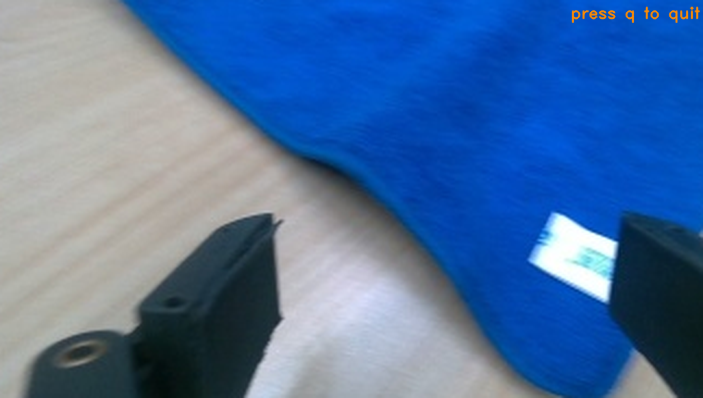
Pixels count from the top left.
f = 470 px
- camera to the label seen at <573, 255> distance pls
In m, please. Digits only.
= 0.141
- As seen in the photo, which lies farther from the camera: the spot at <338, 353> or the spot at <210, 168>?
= spot at <210, 168>
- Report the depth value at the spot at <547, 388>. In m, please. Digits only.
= 0.121
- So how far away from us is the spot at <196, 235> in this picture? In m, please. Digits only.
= 0.154
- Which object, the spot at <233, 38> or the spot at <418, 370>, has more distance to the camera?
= spot at <233, 38>
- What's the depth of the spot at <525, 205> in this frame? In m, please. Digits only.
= 0.150
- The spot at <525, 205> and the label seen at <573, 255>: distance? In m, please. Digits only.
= 0.022
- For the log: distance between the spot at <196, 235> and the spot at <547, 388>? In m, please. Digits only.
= 0.113
